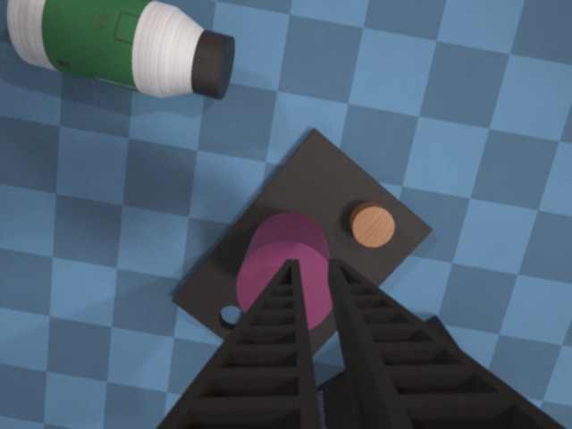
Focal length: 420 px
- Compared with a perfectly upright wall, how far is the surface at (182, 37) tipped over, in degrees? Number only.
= 56
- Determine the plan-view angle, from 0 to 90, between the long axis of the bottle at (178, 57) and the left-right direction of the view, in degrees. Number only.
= 14
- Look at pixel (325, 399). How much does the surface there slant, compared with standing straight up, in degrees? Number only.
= 0
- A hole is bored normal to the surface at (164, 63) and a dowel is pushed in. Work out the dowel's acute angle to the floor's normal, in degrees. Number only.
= 30
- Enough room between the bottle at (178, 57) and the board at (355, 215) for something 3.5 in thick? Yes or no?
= no
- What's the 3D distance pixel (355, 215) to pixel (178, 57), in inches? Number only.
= 4.5
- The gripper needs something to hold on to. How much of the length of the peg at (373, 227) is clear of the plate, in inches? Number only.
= 0.5
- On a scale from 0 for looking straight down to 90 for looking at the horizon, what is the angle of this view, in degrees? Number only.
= 13
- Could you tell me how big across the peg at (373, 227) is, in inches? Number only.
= 0.8
